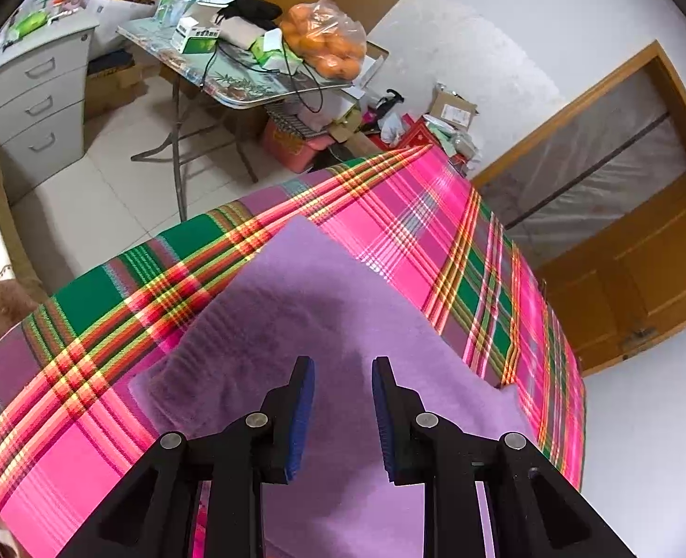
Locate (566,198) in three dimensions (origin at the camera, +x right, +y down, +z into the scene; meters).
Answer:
(1.407, -0.527, 1.374)

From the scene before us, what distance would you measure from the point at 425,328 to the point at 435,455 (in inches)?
5.21

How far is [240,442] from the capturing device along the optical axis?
6.5cm

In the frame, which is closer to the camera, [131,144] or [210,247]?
[210,247]

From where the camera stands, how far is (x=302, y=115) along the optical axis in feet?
3.784

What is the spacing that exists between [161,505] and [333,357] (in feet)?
0.390

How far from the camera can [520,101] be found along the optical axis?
101.4 cm

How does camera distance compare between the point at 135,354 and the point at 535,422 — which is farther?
the point at 535,422

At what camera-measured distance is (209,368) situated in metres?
0.118

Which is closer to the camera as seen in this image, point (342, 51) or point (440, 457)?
point (440, 457)

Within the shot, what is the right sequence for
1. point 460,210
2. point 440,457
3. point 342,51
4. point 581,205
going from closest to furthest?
point 440,457 < point 460,210 < point 342,51 < point 581,205

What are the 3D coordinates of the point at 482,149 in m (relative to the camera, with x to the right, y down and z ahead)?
(0.713, -0.672, 1.258)

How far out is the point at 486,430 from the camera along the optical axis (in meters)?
0.194

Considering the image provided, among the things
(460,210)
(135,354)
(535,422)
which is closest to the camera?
(135,354)

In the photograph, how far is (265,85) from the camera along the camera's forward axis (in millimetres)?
525

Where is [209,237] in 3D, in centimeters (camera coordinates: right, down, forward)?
(-8.4, -2.7, 16.7)

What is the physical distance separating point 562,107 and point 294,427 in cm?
162.5

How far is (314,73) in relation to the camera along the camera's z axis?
0.692 metres

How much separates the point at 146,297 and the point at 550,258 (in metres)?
2.176

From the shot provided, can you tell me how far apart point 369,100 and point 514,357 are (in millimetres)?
1423

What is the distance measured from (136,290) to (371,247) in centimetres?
18.6

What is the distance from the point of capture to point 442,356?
189mm

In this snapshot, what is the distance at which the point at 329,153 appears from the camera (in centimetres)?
122.3
